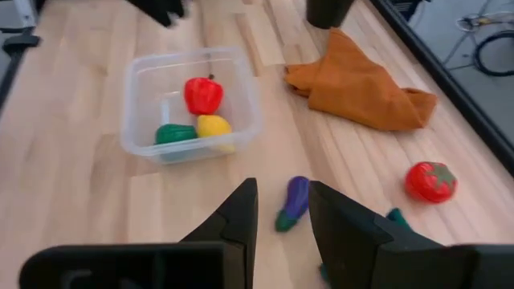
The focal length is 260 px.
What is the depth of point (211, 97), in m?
0.375
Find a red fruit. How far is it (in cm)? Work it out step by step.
Pixel: (430, 181)
Edges: (429, 201), (433, 162)
Span in the image = √((433 - 429)² + (201 - 162)²) = 39 px
Real span ≈ 4.9 cm
Distance = focal length · real span / span in the image = 260 · 4.9 / 39 = 32.7 cm
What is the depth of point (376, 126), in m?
0.399
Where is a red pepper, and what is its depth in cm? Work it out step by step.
Pixel: (204, 89)
Edges: (185, 94), (222, 94)
Span in the image = 222 - 185 = 37 px
Real span ≈ 5.4 cm
Distance = focal length · real span / span in the image = 260 · 5.4 / 37 = 37.9 cm
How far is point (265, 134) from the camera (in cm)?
39.6
